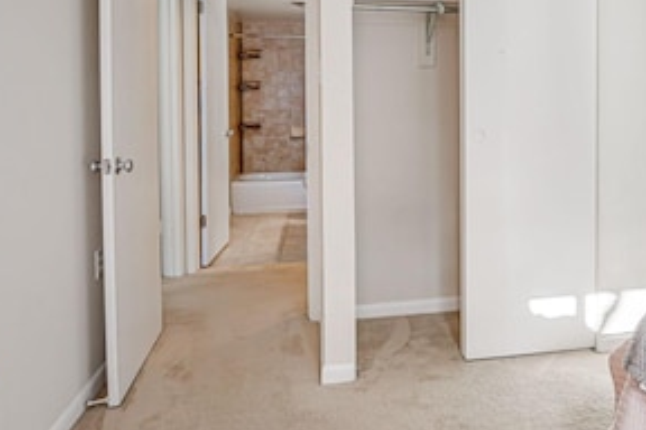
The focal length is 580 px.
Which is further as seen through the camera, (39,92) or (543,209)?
(543,209)

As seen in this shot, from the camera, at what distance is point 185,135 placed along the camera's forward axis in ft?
13.4

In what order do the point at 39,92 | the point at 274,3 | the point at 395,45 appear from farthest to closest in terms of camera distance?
the point at 274,3 > the point at 395,45 > the point at 39,92

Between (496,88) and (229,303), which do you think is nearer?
(496,88)

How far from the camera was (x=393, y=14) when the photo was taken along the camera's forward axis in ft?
10.2

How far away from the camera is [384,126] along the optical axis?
3.26m

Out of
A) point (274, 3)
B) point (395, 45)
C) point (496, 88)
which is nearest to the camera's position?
point (496, 88)

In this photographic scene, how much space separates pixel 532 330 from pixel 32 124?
2.15 m

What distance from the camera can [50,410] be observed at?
230cm

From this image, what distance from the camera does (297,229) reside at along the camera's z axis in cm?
569

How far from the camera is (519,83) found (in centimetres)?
247

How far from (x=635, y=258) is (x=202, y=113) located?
2.99 m

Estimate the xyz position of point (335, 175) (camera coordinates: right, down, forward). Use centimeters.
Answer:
(7, -18, 248)

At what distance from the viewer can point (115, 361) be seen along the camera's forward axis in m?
2.51

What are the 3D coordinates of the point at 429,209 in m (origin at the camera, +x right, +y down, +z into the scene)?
(0.63, -0.04, 3.34)

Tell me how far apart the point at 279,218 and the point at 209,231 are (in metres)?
1.82

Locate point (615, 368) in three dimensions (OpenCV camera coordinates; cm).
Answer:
(86, 45, 166)

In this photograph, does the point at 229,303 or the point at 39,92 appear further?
the point at 229,303

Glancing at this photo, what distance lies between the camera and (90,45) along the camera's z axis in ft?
8.24

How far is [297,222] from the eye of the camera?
5999mm

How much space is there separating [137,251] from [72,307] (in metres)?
0.34

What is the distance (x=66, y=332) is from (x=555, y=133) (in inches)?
82.4

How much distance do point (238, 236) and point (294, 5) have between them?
2.62m
